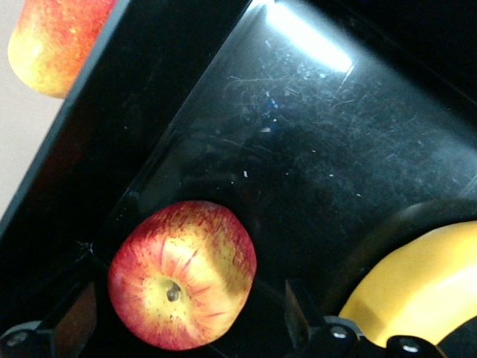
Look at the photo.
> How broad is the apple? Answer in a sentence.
The real-world width of the apple is close to 7.5 centimetres.
